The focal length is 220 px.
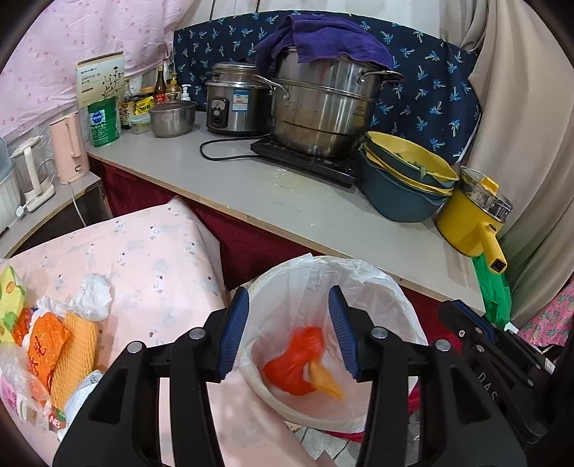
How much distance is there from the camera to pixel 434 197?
0.376m

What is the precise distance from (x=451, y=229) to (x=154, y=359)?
0.558 m

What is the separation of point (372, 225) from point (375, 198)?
74mm

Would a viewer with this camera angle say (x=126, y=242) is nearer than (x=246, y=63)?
Yes

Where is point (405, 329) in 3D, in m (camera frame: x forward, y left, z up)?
(0.270, -0.173, -0.142)

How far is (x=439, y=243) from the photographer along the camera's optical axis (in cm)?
41.6

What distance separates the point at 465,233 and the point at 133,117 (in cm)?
118.1

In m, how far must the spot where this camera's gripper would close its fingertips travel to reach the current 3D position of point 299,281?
0.230

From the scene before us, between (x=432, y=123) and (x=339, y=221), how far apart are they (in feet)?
1.717

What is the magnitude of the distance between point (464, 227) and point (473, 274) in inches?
4.19

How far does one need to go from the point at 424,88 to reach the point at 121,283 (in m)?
0.966

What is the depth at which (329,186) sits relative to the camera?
0.513 m

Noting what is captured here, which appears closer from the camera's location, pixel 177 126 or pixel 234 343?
pixel 234 343

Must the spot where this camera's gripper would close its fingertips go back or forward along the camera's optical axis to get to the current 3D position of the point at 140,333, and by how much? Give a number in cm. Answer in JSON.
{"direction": "forward", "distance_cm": 8.6}

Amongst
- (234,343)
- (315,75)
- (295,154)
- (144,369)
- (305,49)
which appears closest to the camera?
(144,369)

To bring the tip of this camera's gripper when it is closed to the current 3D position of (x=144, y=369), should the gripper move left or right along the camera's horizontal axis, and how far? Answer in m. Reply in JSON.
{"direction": "left", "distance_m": 0.049}

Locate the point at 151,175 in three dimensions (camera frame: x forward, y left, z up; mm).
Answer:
(446, 328, 138)

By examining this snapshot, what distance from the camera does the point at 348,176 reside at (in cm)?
47.9

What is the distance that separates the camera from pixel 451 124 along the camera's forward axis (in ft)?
1.622

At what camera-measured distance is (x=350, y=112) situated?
442mm

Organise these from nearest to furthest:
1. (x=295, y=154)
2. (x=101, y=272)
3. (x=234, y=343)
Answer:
(x=234, y=343) < (x=101, y=272) < (x=295, y=154)

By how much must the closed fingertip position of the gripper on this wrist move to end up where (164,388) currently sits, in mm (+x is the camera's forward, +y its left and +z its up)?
(44, 139, -140)

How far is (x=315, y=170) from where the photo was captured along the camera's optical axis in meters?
0.509

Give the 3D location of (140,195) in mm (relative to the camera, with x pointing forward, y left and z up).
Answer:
(639, 512, 129)

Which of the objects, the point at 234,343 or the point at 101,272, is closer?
the point at 234,343

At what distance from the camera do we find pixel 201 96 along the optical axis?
0.955 meters

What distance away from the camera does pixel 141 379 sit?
48mm
